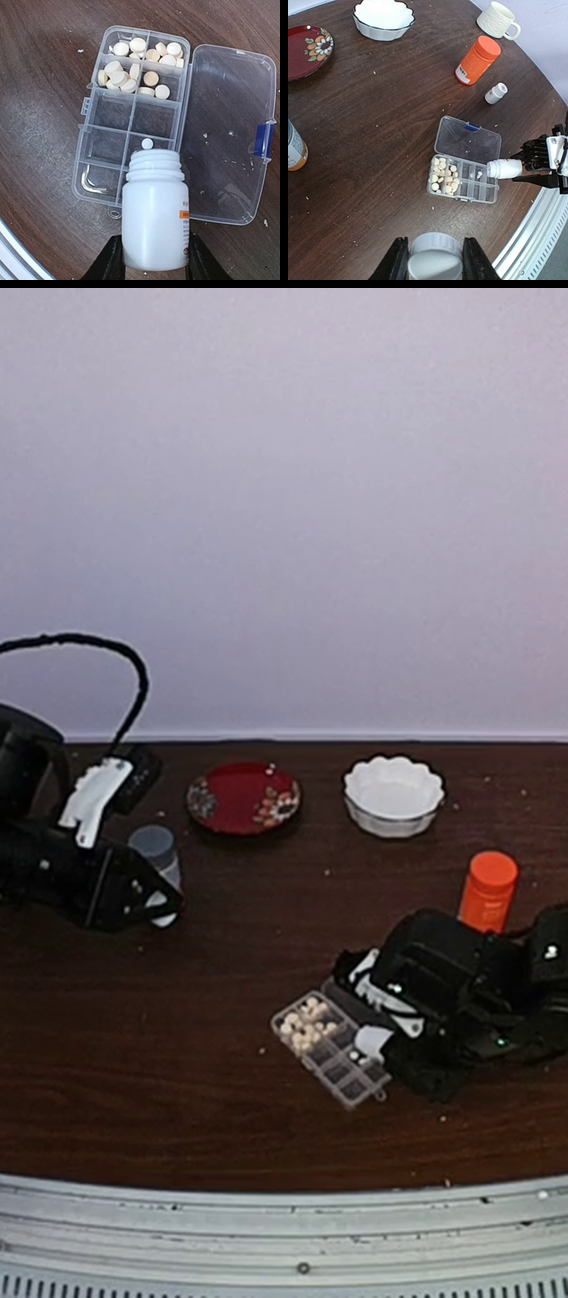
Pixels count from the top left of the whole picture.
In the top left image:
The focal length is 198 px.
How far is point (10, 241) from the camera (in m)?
0.133
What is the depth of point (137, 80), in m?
0.133
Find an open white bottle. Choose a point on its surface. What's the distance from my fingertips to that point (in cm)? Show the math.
Where the fingertips would meet: at (155, 244), depth ≈ 9.2 cm
Open white bottle: at (155, 216), depth ≈ 7.8 cm
Forward = object depth − fingertip depth = 7.8 − 9.2 = -1.4 cm
Right of the fingertips ≈ 0.0 cm
Down from the fingertips ≈ -2.2 cm
Distance = √(forward² + right² + down²) = √((-1.4)² + 0.0² + (-2.2)²) = 2.6 cm
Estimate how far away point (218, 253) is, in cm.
14.9
